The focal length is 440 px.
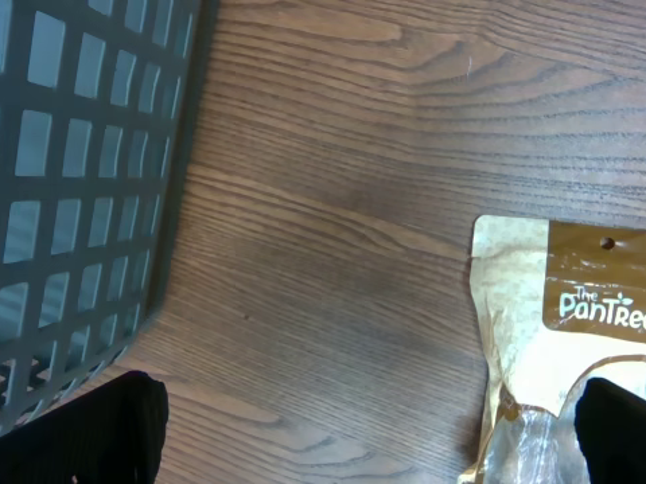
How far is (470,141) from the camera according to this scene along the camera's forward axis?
26.9cm

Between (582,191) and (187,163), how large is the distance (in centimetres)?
26.8

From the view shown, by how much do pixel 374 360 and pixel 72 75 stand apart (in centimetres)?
23.5

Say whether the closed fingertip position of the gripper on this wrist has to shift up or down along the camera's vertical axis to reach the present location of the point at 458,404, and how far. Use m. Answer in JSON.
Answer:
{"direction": "down", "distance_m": 0.076}

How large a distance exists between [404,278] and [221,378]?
0.16m

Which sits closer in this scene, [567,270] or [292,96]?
[567,270]

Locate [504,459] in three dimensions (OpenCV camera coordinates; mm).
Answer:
(120, 145, 278)

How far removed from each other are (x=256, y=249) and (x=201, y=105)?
0.11m

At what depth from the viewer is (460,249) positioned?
0.28 metres

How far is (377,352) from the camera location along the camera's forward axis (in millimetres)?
301

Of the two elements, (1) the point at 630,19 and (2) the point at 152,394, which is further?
(1) the point at 630,19

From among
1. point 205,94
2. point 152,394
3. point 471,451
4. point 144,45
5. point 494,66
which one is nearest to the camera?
point 152,394

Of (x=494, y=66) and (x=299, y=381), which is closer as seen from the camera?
(x=494, y=66)

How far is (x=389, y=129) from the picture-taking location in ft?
0.93

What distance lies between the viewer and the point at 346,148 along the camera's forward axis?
293 millimetres

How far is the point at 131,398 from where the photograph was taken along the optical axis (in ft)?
0.30

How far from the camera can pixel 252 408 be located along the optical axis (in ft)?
1.10

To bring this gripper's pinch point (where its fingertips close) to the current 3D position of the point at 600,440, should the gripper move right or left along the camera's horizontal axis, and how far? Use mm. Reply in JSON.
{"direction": "right", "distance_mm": 46}

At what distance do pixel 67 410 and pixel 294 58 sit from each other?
26.9 centimetres

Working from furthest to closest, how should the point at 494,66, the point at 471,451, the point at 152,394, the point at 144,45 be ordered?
the point at 471,451, the point at 494,66, the point at 144,45, the point at 152,394

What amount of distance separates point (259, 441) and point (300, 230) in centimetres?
16.5

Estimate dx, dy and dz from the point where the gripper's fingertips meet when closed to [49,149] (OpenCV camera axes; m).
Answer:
(-0.123, -0.072, 0.099)

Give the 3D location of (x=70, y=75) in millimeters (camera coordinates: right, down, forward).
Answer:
(-105, -70, 194)

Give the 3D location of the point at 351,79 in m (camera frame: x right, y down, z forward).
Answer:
(0.020, -0.107, 0.287)

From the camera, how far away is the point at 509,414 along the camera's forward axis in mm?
269

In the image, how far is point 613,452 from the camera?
3.04 inches

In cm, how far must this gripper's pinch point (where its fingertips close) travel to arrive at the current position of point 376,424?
23.5
